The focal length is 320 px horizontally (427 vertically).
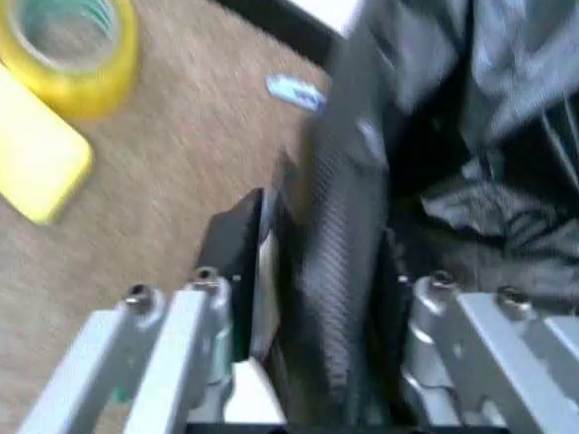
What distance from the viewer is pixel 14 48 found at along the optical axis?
274mm

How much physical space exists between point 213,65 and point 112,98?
12.4cm

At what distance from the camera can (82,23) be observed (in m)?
0.332

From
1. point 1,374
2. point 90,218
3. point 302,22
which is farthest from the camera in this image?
point 302,22

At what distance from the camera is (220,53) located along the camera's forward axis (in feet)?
1.311

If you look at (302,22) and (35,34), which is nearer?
(35,34)

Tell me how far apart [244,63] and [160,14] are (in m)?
0.108

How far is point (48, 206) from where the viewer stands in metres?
0.271

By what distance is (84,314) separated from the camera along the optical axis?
28.1 centimetres

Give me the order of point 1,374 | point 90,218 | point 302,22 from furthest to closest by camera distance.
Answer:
point 302,22 → point 90,218 → point 1,374

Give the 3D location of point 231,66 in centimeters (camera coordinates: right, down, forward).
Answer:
(-7.3, -14.3, 40.2)

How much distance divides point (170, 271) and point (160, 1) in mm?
249

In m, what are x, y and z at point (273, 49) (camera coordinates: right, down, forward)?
(-0.022, -0.171, 0.433)

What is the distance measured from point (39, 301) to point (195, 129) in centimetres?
19.3

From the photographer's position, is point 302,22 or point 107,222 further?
point 302,22

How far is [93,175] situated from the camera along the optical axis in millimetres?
309

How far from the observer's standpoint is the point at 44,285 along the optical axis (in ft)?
0.899

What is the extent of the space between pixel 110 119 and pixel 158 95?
0.181 feet

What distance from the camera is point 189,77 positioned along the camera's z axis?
375mm

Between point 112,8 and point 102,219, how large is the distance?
159 mm

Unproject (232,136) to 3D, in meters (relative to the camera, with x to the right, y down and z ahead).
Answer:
(-0.068, -0.072, 0.381)

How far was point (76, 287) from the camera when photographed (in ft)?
0.929

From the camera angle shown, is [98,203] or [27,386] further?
[98,203]
